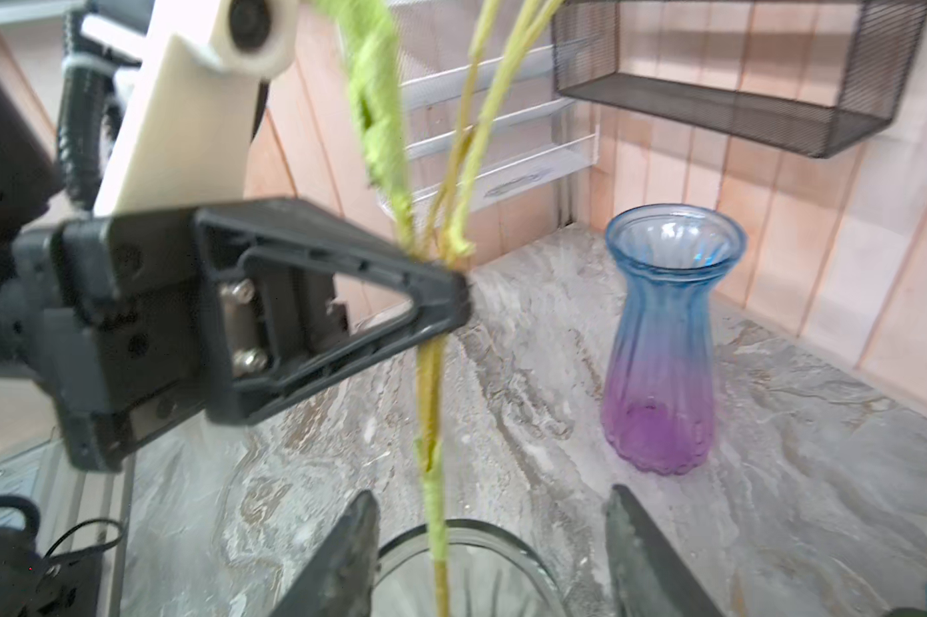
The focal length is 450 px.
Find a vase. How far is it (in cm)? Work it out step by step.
Pixel: (677, 246)
Edge pixels: (636, 466), (681, 204)
Size in the image = sqrt((681 - 636)^2 + (466 - 204)^2) = 266 px
Actual size: about 22.6 cm
Distance from the camera = focal length * actual size / size in the image = 450 * 22.6 / 266 = 38.2 cm
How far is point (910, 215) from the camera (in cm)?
43.1
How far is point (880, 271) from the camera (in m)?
0.467
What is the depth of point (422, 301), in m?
0.132
